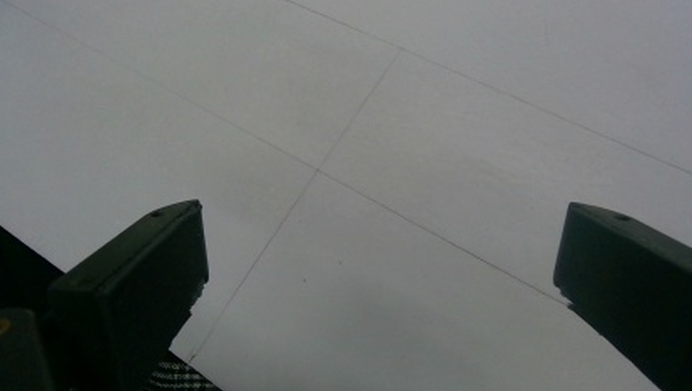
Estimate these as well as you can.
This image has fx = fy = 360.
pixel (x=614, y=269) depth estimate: 0.08 m
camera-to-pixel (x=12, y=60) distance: 0.23 m
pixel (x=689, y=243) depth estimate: 0.17 m
